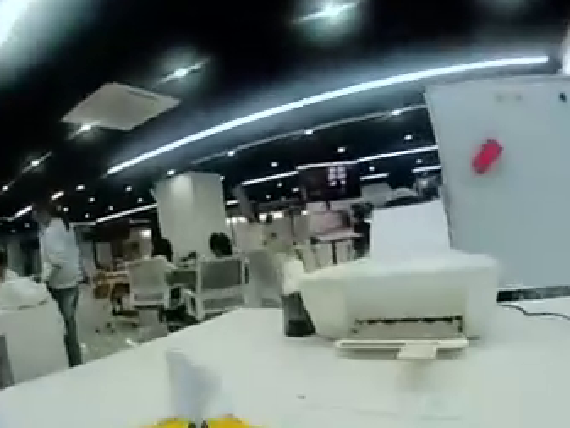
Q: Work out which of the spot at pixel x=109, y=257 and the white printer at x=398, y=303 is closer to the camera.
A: The white printer at x=398, y=303 is closer.
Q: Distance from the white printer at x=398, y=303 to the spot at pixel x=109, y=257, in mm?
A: roughly 4932 millimetres
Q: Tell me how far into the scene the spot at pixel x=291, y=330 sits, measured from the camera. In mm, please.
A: Around 798 millimetres.
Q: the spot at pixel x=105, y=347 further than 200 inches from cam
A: Nope
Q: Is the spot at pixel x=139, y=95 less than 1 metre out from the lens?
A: Nope
